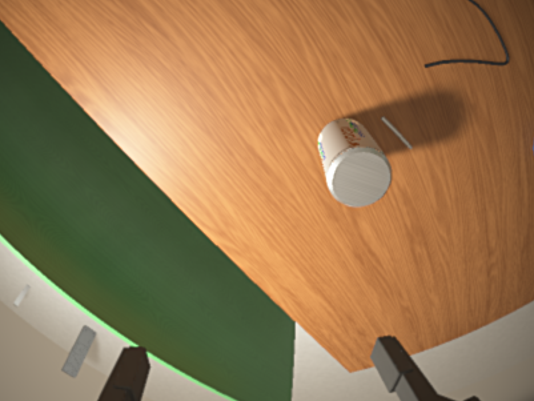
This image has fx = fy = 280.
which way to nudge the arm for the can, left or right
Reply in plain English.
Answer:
The side of the gripper that the can is on is the right.
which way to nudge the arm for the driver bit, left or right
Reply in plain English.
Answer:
The side of the gripper that the driver bit is on is the right.
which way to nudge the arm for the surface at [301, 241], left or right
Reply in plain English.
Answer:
The side of the gripper that the surface at [301, 241] is on is the right.
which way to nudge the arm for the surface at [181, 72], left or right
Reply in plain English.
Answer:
The side of the gripper that the surface at [181, 72] is on is the left.
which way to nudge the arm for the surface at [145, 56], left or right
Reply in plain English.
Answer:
The side of the gripper that the surface at [145, 56] is on is the left.
